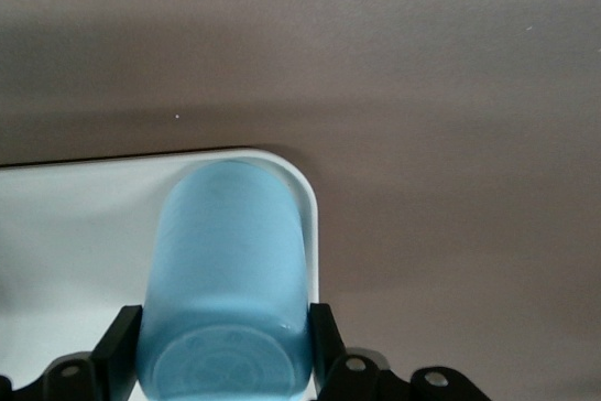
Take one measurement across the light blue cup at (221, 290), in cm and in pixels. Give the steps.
Real size ≈ 5.6 cm
Edge pixels: (146, 290), (307, 290)
Size in the image = 307 − 146 = 161 px
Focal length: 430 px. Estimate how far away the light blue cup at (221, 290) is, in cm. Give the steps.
Depth = focal length × real size ÷ size in the image = 430 × 5.6 ÷ 161 = 15.0 cm
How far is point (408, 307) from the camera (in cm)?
24.5
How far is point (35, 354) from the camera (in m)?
0.239
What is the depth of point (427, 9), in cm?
18.9
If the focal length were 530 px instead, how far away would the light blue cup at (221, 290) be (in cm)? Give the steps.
Depth = focal length × real size ÷ size in the image = 530 × 5.6 ÷ 161 = 18.4 cm
